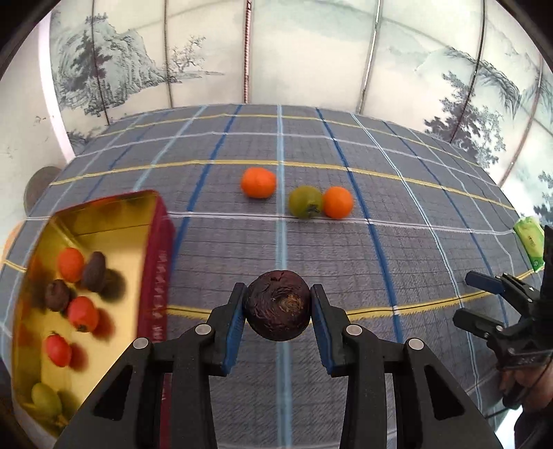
distance camera to the spot at (340, 387): 12.3 centimetres
distance from the spot at (103, 266) to the spot at (259, 407): 17.7 centimetres
the spot at (127, 125) depth from viewpoint: 43.7 centimetres
